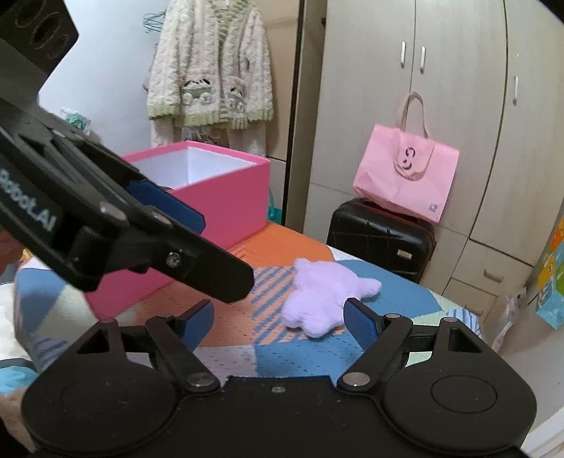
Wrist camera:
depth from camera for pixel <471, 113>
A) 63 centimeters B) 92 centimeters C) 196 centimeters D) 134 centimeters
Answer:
A
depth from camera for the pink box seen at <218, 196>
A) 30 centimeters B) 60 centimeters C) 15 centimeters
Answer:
A
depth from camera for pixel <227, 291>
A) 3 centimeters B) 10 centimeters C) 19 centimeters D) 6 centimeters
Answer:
B
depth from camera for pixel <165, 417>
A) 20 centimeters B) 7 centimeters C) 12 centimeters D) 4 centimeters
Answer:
D
